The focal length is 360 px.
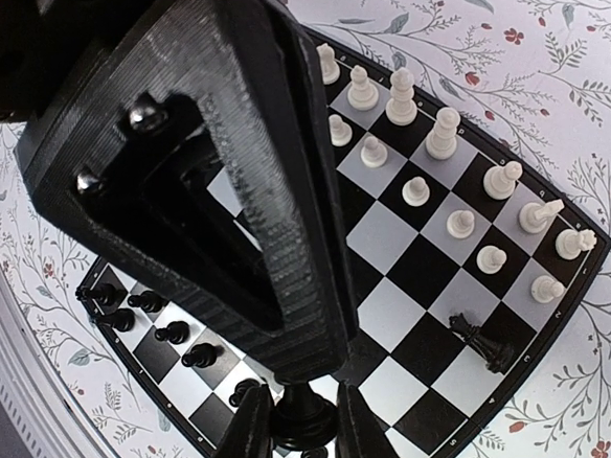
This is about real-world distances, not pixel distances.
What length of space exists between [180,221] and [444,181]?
6.48 inches

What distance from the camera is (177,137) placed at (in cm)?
6.3

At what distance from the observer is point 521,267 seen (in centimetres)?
18.0

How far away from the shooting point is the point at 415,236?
198mm

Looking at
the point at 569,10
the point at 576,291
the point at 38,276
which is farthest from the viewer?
the point at 38,276

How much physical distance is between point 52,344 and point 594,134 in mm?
490

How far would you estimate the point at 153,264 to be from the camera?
0.07 metres

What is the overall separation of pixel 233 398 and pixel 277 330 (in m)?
0.16

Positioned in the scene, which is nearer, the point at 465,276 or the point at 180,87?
the point at 180,87

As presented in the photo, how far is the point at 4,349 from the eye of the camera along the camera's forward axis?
0.946 feet

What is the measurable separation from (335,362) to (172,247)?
42mm

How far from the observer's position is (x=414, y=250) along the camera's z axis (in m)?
0.20

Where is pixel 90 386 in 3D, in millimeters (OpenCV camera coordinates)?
(-187, 140, 254)

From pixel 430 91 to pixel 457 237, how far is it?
4.23 inches

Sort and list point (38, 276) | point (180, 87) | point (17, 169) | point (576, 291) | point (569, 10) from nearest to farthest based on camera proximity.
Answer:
point (180, 87)
point (576, 291)
point (569, 10)
point (38, 276)
point (17, 169)

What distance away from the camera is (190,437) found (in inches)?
8.23

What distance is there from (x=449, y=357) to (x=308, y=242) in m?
0.16

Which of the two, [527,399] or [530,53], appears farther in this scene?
[530,53]

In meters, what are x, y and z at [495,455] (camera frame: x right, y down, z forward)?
(0.123, 0.147, 0.177)

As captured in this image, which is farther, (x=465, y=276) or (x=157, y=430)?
(x=157, y=430)

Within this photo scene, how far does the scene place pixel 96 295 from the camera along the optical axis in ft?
0.76

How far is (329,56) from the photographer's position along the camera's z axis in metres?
0.20

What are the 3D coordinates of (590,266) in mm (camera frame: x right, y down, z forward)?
(173, 24, 169)
